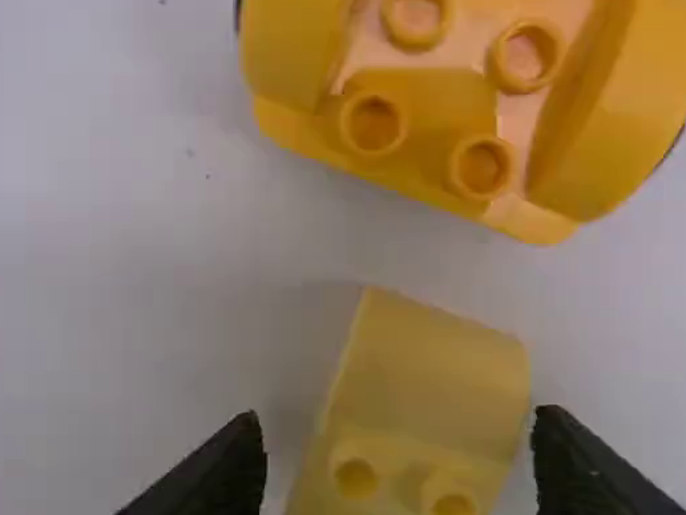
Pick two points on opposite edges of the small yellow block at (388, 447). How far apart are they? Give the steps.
True size ≈ 3.2 cm
Endpoints: (317, 422), (500, 487)
Apparent size = √((500 − 317)² + (487 − 422)²) = 194 px
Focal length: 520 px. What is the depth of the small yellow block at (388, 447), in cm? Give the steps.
Depth = focal length × true size ÷ apparent size = 520 × 3.2 ÷ 194 = 8.6 cm
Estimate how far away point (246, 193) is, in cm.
9.4
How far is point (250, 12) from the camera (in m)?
0.062
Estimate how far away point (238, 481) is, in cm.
7.9
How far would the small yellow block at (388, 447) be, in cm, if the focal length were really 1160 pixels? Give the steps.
Depth = focal length × true size ÷ apparent size = 1160 × 3.2 ÷ 194 = 19.1 cm
